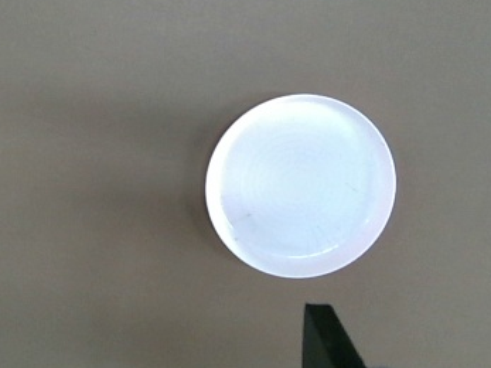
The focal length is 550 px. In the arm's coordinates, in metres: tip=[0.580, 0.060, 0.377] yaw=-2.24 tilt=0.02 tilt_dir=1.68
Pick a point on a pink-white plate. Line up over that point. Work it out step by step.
Pink-white plate: pixel (300, 183)
Spot straight below the gripper: (175, 127)
Error right in the picture: about 0.124 m
Error up in the picture: about -0.056 m
Picture right, in the arm's axes = (cos(yaw), sin(yaw)) = (cos(-2.24), sin(-2.24)) = (-0.620, -0.784)
Picture up, in the arm's axes = (-sin(yaw), cos(yaw)) = (0.784, -0.620)
Move = error right * picture right + error up * picture up = 0.124 * (-0.620, -0.784) + (-0.056) * (0.784, -0.620) = (-0.121, -0.062) m
New position = tip + move = (0.580, 0.060) + (-0.121, -0.062) = (0.459, -0.002) m
Distance to move = sqrt((-0.121)^2 + (-0.062)^2) = 0.136 m
Lined up to begin with (within 0.02 m)? 0.136 >= 0.02, so no
